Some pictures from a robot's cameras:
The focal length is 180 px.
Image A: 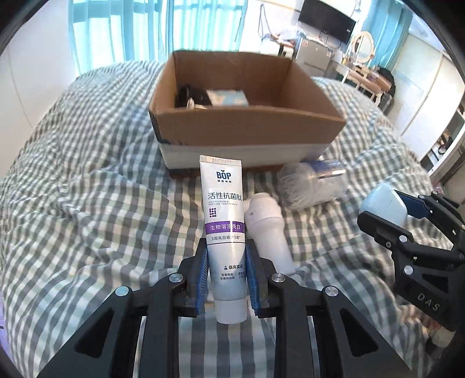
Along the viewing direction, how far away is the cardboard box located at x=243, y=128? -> 0.159 metres
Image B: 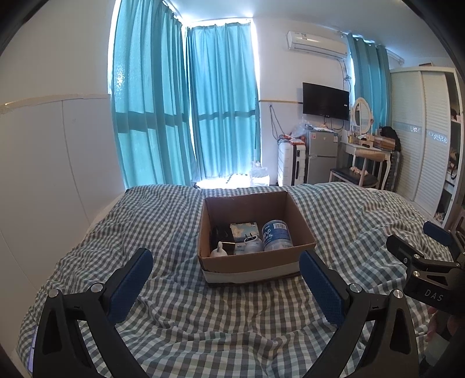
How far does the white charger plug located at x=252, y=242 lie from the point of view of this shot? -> 0.392 metres
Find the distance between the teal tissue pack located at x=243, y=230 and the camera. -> 0.452 metres
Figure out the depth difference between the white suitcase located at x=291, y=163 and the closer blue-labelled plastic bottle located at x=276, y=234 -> 1.577 metres
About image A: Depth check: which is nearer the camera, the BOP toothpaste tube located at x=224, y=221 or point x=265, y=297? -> point x=265, y=297
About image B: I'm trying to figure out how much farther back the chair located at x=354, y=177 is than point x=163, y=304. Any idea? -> 1.127 metres
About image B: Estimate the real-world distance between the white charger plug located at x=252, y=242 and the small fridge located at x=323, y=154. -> 1.917 metres
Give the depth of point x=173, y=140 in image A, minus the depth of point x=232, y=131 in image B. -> -2.166 metres
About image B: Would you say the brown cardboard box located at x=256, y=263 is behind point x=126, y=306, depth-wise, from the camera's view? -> yes
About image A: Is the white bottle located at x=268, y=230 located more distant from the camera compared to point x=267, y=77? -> no
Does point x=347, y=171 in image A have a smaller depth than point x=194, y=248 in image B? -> yes
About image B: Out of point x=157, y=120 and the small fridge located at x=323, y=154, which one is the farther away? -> the small fridge located at x=323, y=154
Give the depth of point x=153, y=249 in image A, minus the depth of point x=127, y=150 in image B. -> -0.861 metres
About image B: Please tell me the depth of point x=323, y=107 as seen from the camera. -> 1.861 metres
